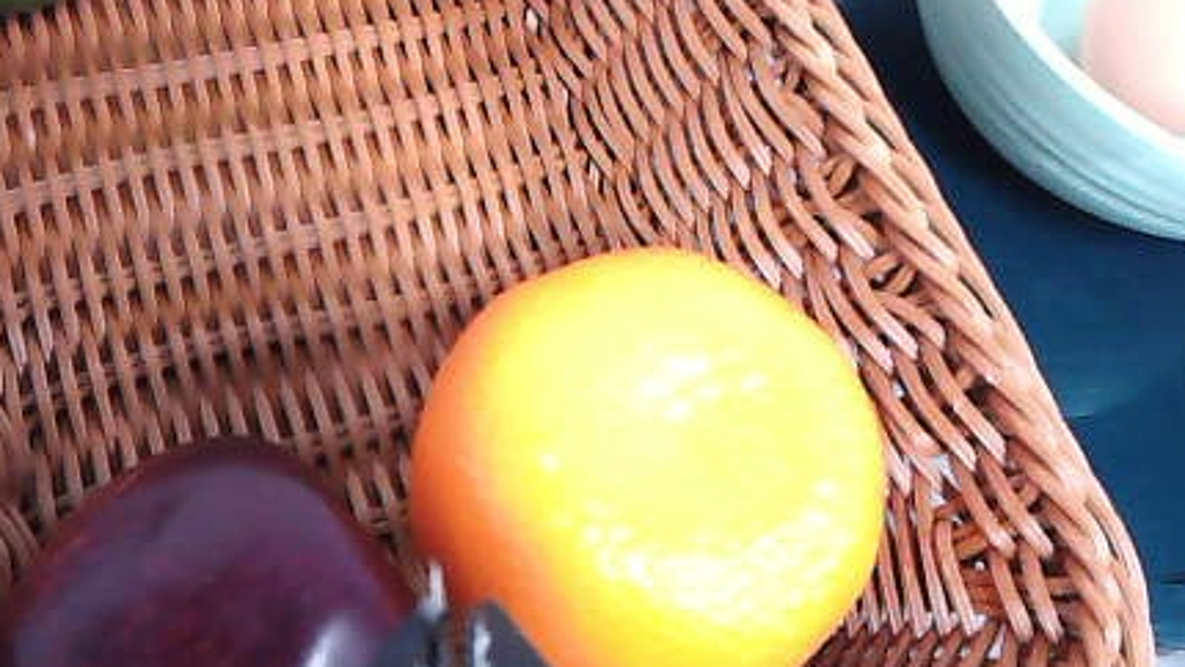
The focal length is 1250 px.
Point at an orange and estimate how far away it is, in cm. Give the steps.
Position in the image: (648, 469)
Edge pixels: (464, 330), (838, 617)
Apparent size = √((838 − 464)² + (617 − 330)²) = 471 px
True size ≈ 7.4 cm
Depth = focal length × true size ÷ apparent size = 1250 × 7.4 ÷ 471 = 19.6 cm
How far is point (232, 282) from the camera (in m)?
0.25
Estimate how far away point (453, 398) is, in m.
0.20
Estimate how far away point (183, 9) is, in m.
0.28
